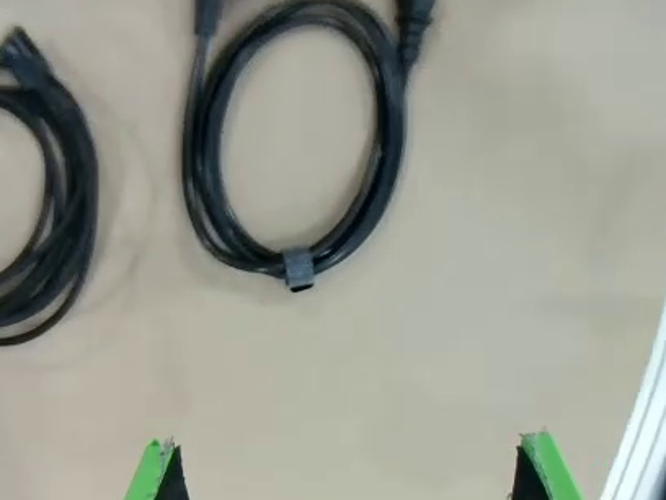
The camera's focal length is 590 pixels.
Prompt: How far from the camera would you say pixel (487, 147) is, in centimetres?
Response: 33.0 centimetres

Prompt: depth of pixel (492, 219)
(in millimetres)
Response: 330 millimetres

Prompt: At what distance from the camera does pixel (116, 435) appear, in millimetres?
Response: 279 millimetres

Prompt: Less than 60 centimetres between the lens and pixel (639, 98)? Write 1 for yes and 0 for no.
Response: 1

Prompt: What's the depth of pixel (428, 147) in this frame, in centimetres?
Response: 32.0 centimetres

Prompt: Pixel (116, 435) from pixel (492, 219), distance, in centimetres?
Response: 23.6 centimetres

